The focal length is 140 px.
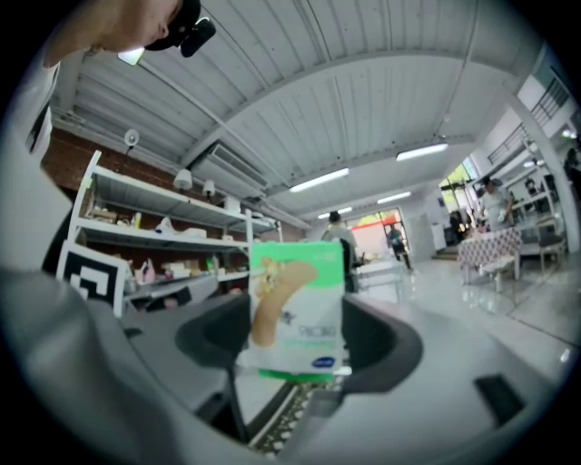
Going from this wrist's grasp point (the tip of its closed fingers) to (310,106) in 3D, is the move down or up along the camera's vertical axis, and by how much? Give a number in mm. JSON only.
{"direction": "up", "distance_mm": 1646}

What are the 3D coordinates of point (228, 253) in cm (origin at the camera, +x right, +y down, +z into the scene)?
(-115.4, 45.2, 223.3)

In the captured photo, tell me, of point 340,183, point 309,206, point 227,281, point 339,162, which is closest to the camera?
point 227,281

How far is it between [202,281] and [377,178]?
14.031 feet

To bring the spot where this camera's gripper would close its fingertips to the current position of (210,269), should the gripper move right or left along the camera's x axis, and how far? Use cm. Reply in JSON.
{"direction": "left", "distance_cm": 102.2}

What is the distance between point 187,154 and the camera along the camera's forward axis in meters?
1.621

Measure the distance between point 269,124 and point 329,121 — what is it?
892 millimetres

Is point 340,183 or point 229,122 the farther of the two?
point 340,183

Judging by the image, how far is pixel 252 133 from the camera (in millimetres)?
1736

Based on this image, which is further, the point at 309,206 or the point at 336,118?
the point at 309,206

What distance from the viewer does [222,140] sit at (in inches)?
67.28

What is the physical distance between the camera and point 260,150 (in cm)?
208.4

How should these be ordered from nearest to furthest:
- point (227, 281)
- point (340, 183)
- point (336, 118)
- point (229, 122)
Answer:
point (229, 122) → point (336, 118) → point (227, 281) → point (340, 183)

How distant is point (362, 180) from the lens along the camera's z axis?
11.207 feet

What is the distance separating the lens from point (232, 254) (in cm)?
235.8

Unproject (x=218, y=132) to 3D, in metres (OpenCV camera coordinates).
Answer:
(-0.943, -1.195, 1.362)

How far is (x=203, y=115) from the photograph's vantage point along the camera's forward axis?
124.8cm

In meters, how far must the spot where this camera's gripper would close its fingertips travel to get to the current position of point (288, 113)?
2.111

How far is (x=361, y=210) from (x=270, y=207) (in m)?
4.247

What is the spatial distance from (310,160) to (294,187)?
63.8 centimetres

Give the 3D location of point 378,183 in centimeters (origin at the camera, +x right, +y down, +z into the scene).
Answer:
(255.0, -134.3, 365.8)

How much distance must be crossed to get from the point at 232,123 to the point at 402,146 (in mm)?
3140

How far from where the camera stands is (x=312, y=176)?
294.2 centimetres

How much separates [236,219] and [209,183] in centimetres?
67.0

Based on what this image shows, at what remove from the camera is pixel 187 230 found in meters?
1.206

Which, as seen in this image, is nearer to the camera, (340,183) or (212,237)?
(212,237)

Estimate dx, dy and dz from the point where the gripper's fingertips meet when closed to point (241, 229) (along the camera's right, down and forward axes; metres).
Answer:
(-1.052, -0.028, 2.558)
